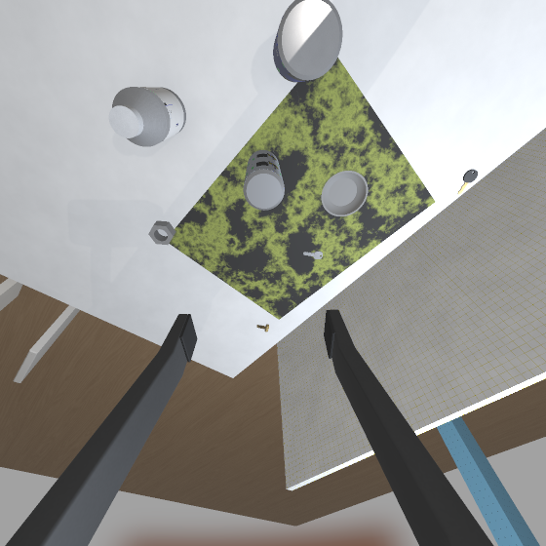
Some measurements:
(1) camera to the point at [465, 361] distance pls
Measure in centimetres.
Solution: ~52.2 centimetres
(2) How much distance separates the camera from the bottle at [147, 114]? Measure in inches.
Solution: ~11.7 inches
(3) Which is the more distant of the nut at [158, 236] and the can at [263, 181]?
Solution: The nut
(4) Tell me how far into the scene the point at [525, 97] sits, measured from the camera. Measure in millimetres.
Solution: ~408 millimetres
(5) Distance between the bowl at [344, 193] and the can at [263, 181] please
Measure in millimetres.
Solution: ~203 millimetres
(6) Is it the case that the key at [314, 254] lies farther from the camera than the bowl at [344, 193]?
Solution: Yes
